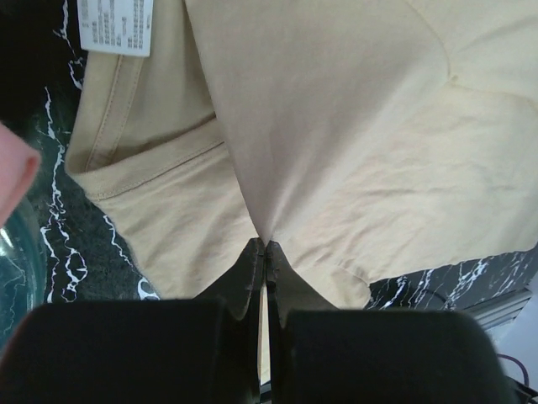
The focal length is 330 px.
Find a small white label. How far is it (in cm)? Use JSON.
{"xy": [113, 25], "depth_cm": 14.7}
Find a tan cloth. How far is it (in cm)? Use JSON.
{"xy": [376, 122], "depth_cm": 21.0}
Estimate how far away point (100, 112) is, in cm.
16.8
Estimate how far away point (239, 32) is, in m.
0.172
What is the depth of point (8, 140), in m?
0.070
